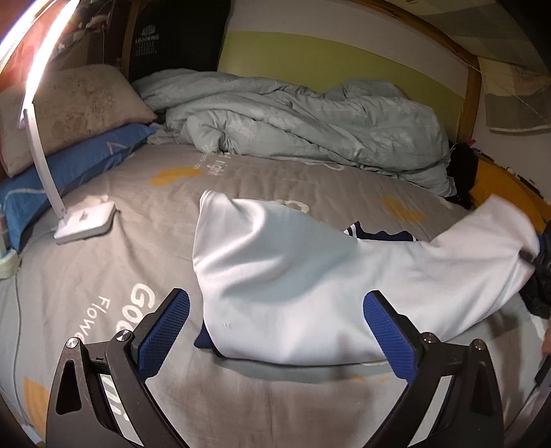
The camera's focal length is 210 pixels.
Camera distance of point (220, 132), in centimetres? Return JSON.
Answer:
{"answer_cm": 58.6}
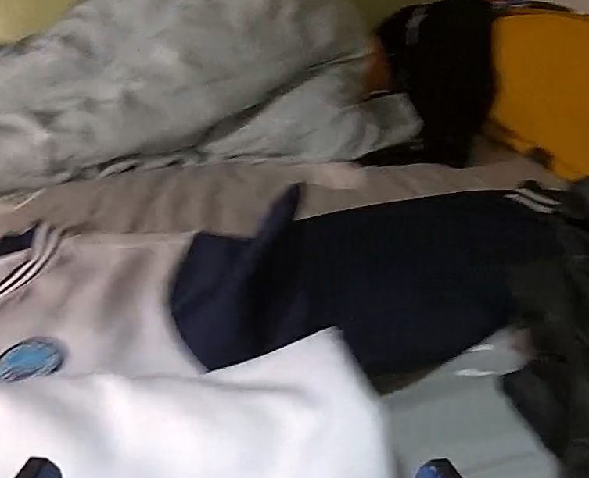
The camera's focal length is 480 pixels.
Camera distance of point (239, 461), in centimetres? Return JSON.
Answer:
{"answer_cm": 17.2}
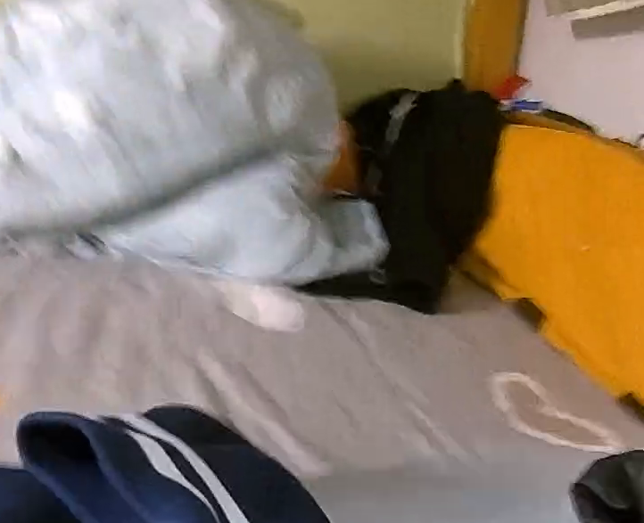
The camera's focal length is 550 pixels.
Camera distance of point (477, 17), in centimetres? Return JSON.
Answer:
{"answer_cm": 99.4}
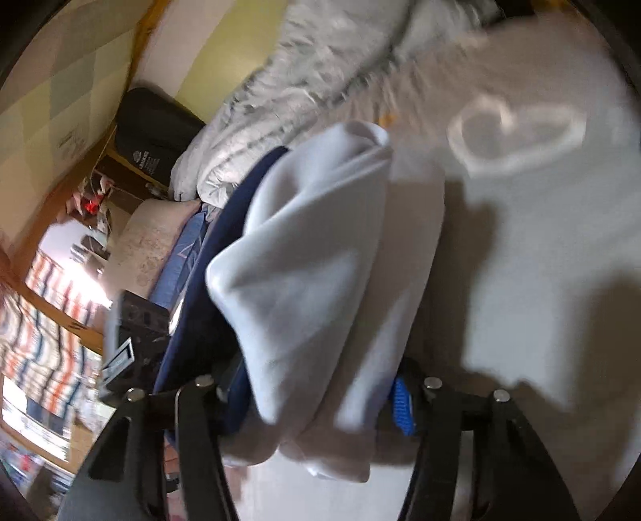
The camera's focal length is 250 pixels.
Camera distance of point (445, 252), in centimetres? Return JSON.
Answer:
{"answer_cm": 14.3}
